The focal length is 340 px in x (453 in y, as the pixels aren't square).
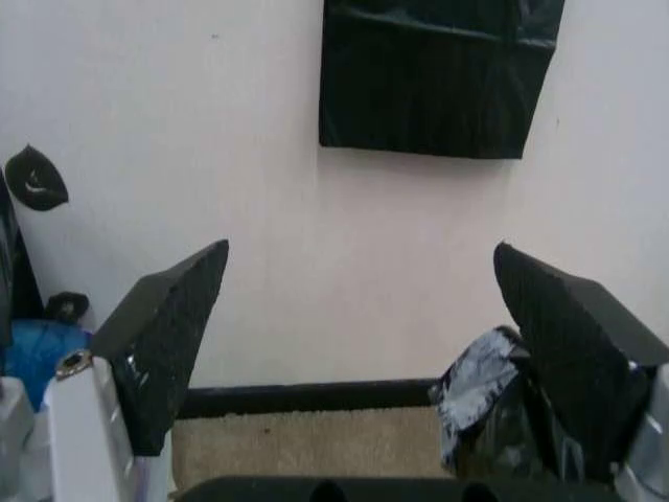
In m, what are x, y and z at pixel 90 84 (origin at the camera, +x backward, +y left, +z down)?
(-0.408, 0.296, -0.156)

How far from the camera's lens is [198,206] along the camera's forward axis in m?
0.49

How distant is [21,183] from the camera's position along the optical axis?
439mm

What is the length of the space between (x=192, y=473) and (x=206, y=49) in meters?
0.49

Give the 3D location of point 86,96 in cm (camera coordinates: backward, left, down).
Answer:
(-41.2, 30.4, -14.6)

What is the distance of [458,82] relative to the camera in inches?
17.31

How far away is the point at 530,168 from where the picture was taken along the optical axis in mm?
530

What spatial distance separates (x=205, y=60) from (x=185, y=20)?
0.122 ft

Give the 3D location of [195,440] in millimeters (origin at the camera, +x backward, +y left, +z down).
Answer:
(-593, 241, 246)

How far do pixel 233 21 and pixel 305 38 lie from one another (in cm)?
8.7

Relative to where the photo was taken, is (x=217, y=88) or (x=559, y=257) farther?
(x=559, y=257)

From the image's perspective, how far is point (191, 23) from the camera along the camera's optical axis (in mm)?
397

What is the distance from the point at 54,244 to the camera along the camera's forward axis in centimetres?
47.8

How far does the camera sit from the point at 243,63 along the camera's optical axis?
1.380 feet

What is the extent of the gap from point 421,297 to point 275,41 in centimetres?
39.2

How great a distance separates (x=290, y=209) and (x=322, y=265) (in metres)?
0.09

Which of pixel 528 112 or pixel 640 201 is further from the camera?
pixel 640 201

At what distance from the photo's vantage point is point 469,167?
51.9 centimetres

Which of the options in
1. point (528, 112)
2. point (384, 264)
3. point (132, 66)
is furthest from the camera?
point (384, 264)

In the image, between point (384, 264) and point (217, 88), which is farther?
point (384, 264)

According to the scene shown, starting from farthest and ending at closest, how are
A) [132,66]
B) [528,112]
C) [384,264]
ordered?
[384,264]
[528,112]
[132,66]

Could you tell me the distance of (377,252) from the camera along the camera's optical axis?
55.6 cm

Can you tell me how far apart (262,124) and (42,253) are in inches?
13.79
